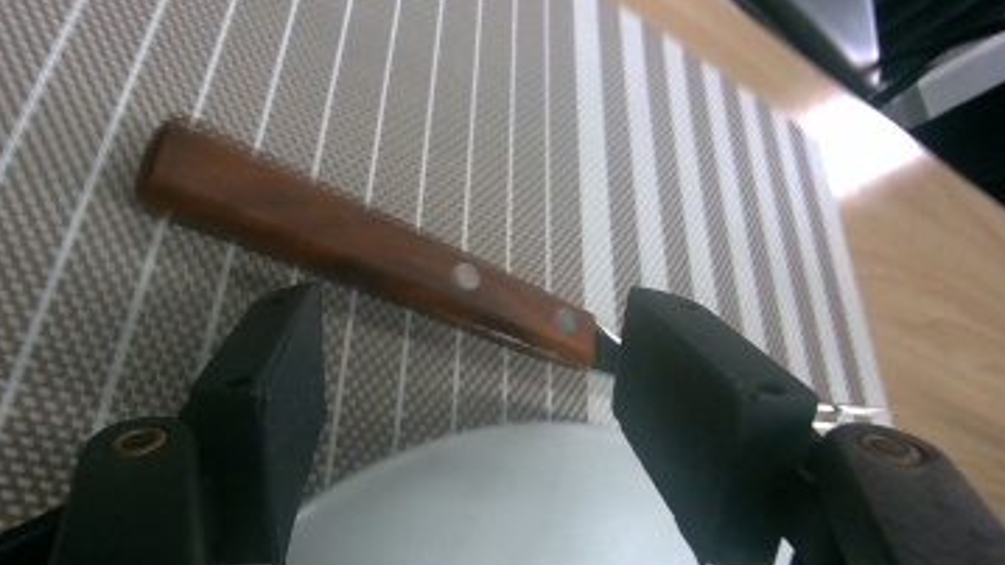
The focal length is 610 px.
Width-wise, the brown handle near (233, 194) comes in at 16 millimeters.
